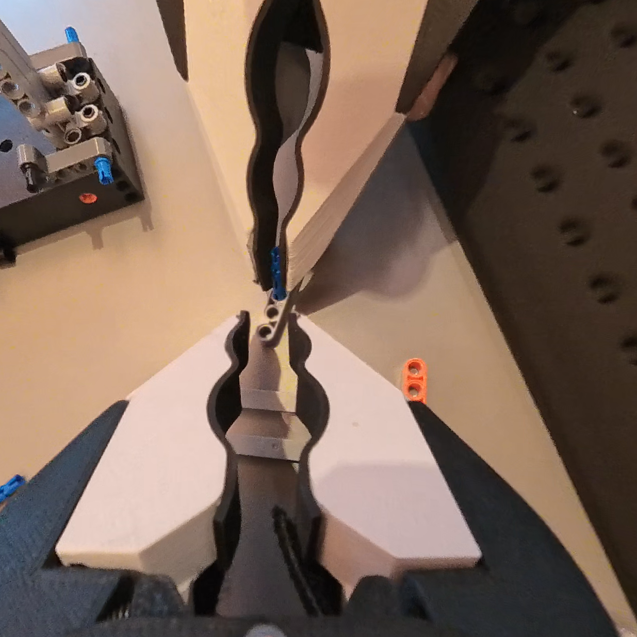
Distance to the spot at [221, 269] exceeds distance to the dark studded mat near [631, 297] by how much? around 2.7 cm
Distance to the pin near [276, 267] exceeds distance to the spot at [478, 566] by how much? around 8.4 cm
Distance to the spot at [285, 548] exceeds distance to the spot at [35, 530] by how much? around 8.1 cm
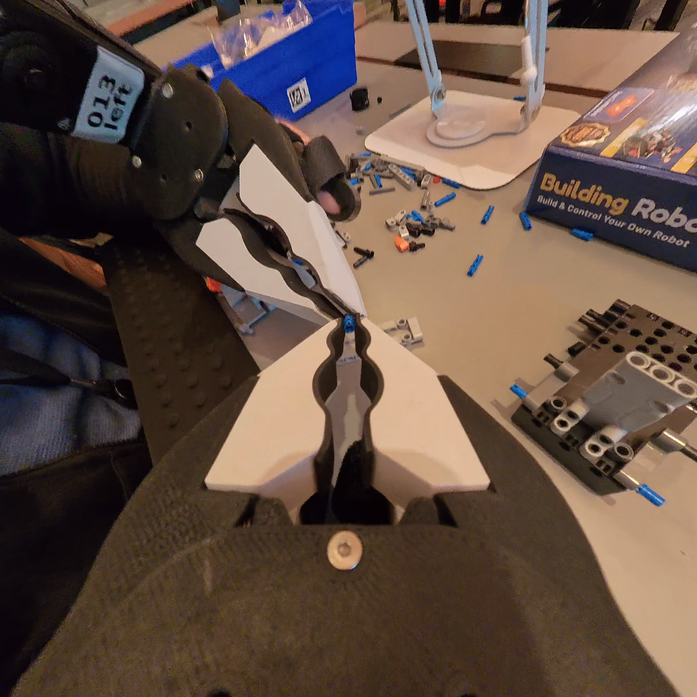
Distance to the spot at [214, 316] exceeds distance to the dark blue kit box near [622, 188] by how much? around 7.6 cm
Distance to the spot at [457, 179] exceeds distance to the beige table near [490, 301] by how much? around 8.6 cm
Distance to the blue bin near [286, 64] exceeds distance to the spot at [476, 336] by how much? around 22.7 cm
